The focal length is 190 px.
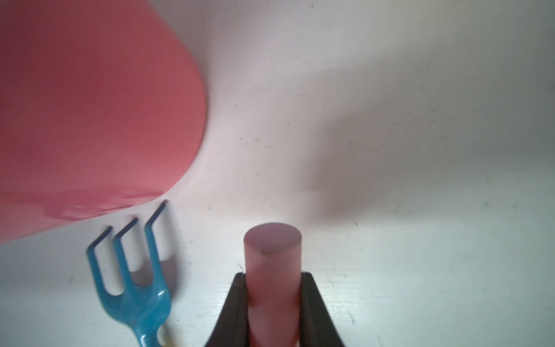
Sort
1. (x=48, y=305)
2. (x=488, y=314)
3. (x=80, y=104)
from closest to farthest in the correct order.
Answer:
(x=80, y=104), (x=488, y=314), (x=48, y=305)

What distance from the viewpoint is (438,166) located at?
0.137 meters

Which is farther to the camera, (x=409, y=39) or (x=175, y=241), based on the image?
(x=175, y=241)

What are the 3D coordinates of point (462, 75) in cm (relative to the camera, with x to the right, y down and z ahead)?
(12.8, -6.2, 13.5)

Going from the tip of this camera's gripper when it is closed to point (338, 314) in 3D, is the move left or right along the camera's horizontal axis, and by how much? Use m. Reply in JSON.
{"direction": "right", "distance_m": 0.045}

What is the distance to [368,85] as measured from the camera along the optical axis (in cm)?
14.6

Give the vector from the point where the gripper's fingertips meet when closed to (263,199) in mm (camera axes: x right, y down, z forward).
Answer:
(-13, -29, 64)

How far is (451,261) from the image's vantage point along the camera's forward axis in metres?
0.135

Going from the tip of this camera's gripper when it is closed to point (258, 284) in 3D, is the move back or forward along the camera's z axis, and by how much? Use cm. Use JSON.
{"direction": "back", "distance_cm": 2.1}

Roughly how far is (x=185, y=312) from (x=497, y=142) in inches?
10.59

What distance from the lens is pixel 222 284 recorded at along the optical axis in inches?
6.50

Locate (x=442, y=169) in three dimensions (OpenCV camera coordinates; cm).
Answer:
(11.5, -0.1, 13.6)

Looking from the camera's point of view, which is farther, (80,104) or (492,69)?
(492,69)

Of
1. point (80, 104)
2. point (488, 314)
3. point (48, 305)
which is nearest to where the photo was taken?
point (80, 104)

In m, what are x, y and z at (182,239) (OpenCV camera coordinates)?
(-0.085, 0.056, 0.172)

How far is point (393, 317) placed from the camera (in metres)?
0.141

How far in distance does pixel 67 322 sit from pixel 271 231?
0.868 feet

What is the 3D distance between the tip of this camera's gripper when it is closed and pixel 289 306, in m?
0.019

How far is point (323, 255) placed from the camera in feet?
0.495

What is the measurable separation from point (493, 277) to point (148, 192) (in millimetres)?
247

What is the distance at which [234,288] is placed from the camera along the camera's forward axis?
81 millimetres

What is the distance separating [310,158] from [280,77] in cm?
6.6

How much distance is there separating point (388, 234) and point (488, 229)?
62mm

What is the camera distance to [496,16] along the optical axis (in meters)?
0.132

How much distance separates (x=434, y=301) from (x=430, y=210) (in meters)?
0.059

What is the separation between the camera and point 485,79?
13.3 cm
